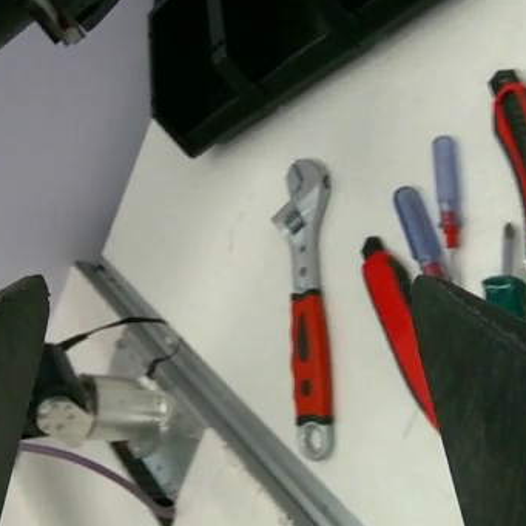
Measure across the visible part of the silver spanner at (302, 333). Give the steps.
True span: about 25.2 cm
Edge pixels: (300, 159), (305, 457)
Apparent span = sqrt((305 - 300)^2 + (457 - 159)^2) = 298 px
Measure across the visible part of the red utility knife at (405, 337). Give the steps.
True span: about 14.9 cm
Edge pixels: (372, 236), (436, 428)
Apparent span = sqrt((436 - 372)^2 + (428 - 236)^2) = 202 px
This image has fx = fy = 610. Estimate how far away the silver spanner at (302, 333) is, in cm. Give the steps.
Distance from the camera = focal length * true span / apparent span = 610 * 25.2 / 298 = 51.6 cm
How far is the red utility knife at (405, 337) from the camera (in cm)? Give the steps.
Distance from the camera = focal length * true span / apparent span = 610 * 14.9 / 202 = 45.0 cm
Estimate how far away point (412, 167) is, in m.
0.473
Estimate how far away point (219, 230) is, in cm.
64.9
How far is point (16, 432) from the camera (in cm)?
12.8
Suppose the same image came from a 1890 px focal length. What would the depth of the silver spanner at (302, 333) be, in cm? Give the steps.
Distance from the camera = focal length * true span / apparent span = 1890 * 25.2 / 298 = 159.8 cm
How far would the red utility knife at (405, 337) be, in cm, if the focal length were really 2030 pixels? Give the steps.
Distance from the camera = focal length * true span / apparent span = 2030 * 14.9 / 202 = 149.7 cm
